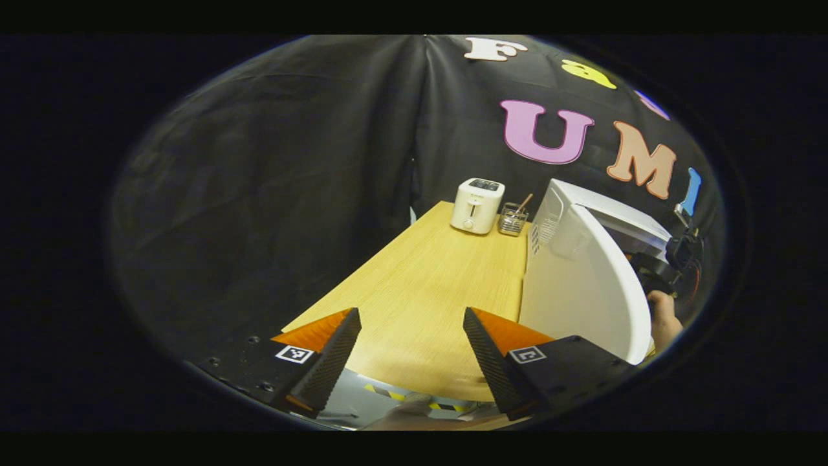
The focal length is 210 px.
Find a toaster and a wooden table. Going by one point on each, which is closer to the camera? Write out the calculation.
Toaster: at (478, 206), depth ≈ 54.7 cm
Wooden table: at (420, 292), depth ≈ 39.5 cm
Comparison: 39.5 < 54.7
Closer: wooden table
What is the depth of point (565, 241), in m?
0.277
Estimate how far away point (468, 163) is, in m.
0.715
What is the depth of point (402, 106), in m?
0.582
